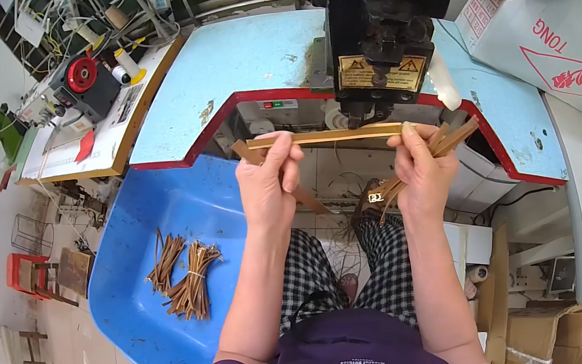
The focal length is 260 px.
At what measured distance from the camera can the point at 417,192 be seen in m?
0.243

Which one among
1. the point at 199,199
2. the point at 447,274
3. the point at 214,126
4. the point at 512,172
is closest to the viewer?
the point at 447,274

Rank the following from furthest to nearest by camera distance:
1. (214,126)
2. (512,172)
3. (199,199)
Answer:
(199,199)
(214,126)
(512,172)

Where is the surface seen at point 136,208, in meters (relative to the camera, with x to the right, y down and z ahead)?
(-0.486, 0.066, 0.700)

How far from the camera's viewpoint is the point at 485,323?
0.603 metres

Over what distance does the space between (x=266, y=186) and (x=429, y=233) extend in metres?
0.184

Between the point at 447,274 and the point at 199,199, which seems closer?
the point at 447,274

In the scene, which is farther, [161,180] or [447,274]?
[161,180]

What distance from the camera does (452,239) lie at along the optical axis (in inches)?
27.99

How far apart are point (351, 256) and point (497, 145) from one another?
0.775 meters

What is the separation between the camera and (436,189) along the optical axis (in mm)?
237

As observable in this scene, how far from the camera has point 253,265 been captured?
29.1 centimetres

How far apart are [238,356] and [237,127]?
780 millimetres

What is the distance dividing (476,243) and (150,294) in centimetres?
111.6

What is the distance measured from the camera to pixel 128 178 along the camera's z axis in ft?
2.233

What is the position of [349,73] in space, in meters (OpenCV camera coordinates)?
(0.043, -0.085, 0.186)

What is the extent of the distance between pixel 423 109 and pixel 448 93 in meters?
1.133

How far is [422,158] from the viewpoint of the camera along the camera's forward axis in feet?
0.784

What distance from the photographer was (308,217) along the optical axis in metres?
1.164

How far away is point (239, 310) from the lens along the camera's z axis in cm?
30.0

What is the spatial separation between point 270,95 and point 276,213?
0.349 m

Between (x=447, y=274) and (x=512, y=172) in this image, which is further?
(x=512, y=172)

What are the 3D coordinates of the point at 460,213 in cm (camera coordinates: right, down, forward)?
(75.9, 12.3, 97.6)
